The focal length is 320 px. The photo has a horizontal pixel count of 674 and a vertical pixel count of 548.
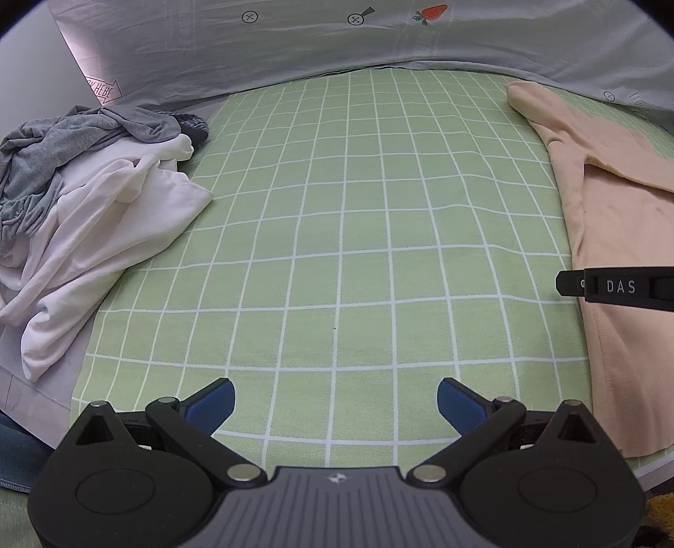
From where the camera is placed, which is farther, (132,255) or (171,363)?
(132,255)

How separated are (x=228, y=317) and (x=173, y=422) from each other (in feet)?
0.584

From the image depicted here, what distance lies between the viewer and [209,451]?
67 mm

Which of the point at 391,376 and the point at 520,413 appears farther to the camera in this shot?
the point at 391,376

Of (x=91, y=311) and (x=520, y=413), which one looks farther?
(x=91, y=311)

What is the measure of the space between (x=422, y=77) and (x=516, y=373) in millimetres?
521

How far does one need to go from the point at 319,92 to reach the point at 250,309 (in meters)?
0.408

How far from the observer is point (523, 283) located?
0.738 ft

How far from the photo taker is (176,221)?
28.9 cm

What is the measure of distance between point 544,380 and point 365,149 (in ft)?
0.989

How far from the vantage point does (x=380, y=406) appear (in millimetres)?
198

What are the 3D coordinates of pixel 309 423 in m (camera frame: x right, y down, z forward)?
(-0.017, 0.078, 0.199)

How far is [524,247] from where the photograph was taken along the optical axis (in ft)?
0.792

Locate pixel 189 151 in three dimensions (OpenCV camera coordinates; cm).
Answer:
(-19.0, -20.3, 34.3)

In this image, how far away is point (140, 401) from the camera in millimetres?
221

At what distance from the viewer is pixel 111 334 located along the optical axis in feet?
0.852

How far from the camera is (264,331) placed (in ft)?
0.781

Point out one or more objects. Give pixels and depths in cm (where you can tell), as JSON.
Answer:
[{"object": "grey quilt", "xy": [338, 38], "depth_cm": 42.1}, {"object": "black bar", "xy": [614, 288]}]
